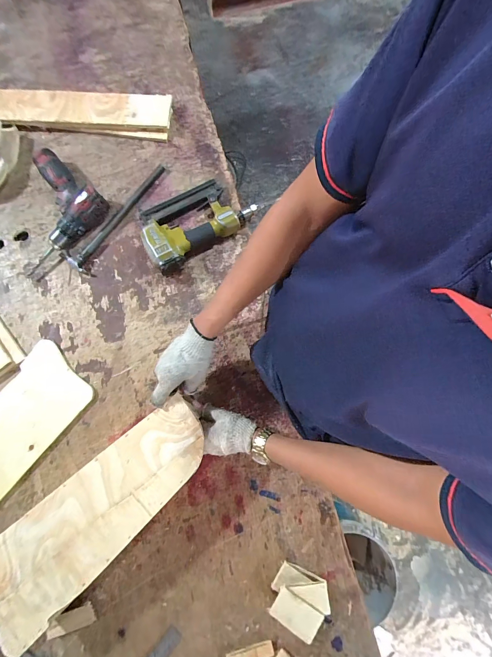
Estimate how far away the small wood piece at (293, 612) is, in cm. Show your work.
Edge pixels: (274, 600), (317, 632)
Real size ≈ 9.2 cm
Size in pixels = √((317 - 274)² + (632 - 600)²) = 54 px
Focal length ≈ 300 px
Distance from the camera = focal length · real size / size in pixels = 300 · 9.2 / 54 = 51.1 cm
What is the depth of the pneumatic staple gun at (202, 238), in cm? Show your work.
Edge pixels: (157, 268), (258, 205)
Real size ≈ 25.5 cm
Size in pixels = √((258 - 157)² + (268 - 205)²) = 119 px
Distance from the camera = focal length · real size / size in pixels = 300 · 25.5 / 119 = 64.3 cm
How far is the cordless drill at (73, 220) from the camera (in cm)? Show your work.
Edge pixels: (40, 149), (35, 272)
Real size ≈ 26.1 cm
Size in pixels = √((40 - 35)² + (272 - 149)²) = 123 px
Distance from the camera = focal length · real size / size in pixels = 300 · 26.1 / 123 = 63.7 cm
